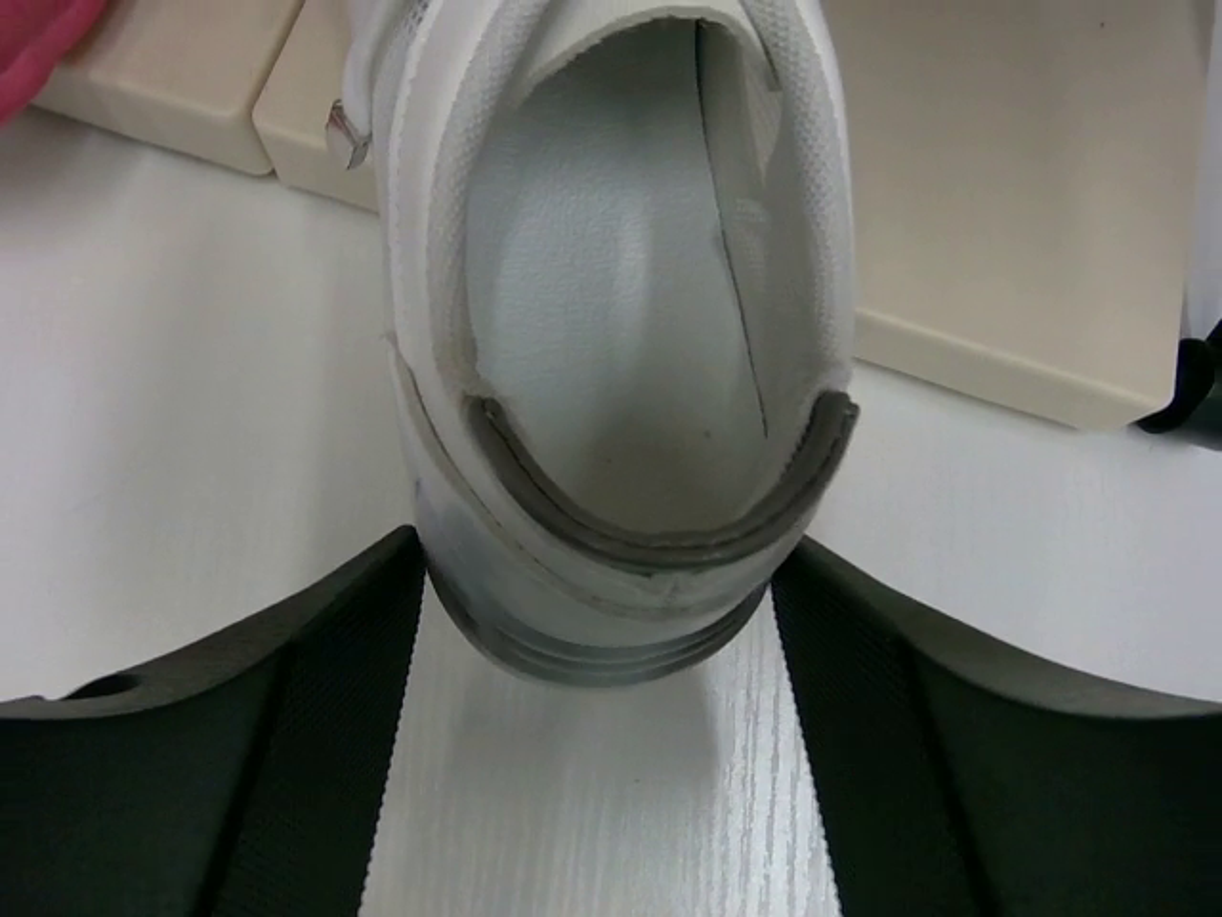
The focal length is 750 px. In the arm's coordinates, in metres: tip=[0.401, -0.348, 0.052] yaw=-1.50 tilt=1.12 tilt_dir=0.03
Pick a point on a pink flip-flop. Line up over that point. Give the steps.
Pink flip-flop: at (35, 42)
Spot straight below the gripper: (583, 571)
Offset right in the image ≈ -0.117 m
Offset up in the image ≈ 0.102 m
Image right, in the arm's axes = (cos(yaw), sin(yaw)) = (cos(-1.50), sin(-1.50)) = (0.071, -0.997)
Image up, in the arm's axes = (-sin(yaw), cos(yaw)) = (0.997, 0.071)
Move = offset right · image right + offset up · image up = -0.117 · (0.071, -0.997) + 0.102 · (0.997, 0.071) = (0.093, 0.124) m
Goal = tip + move = (0.401, -0.348) + (0.093, 0.124) = (0.494, -0.224) m
Distance to move = √(0.093² + 0.124²) = 0.155 m
Lined up to begin with (within 0.02 m)? 0.155 ≥ 0.02, so no
